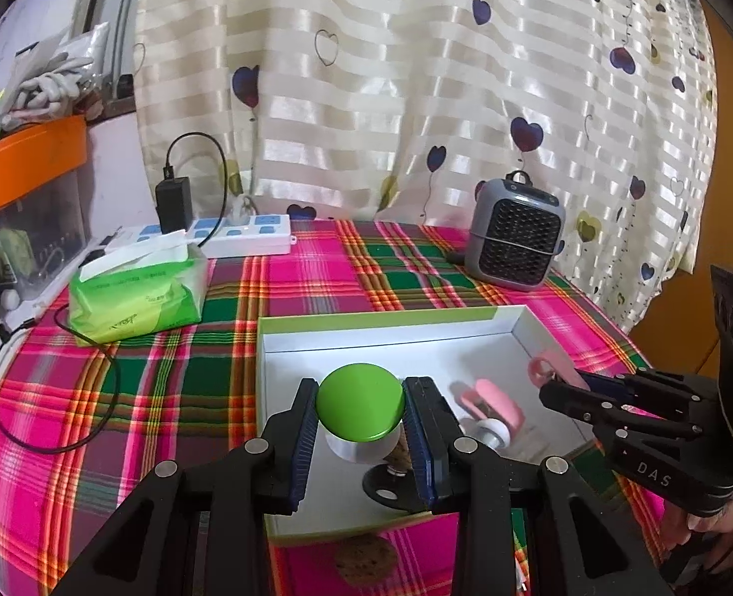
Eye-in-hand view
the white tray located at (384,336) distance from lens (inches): 9.6
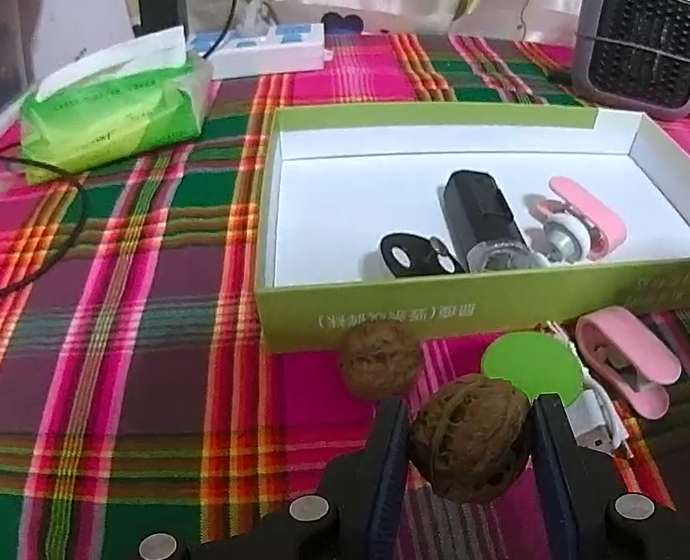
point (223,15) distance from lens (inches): 18.9
